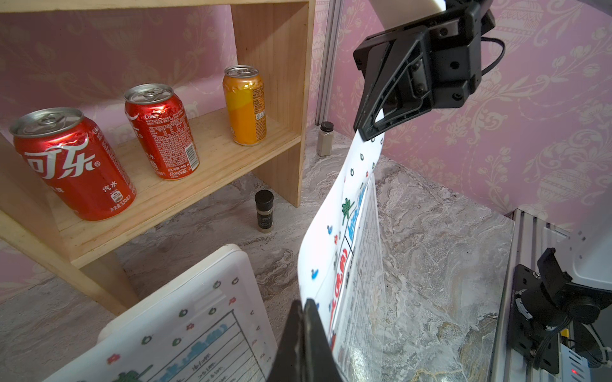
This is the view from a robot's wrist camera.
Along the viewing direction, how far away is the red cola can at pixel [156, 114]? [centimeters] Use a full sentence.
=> The distance between the lens and the red cola can at pixel [156, 114] is 25.7 cm.
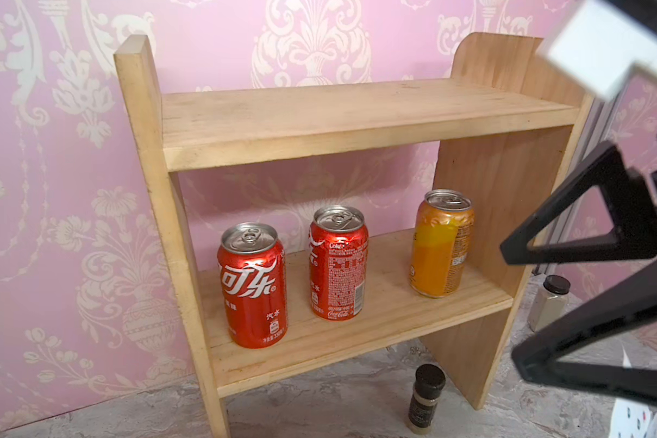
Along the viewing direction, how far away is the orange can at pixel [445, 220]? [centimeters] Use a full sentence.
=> The distance between the lens and the orange can at pixel [445, 220] is 40.3 cm.
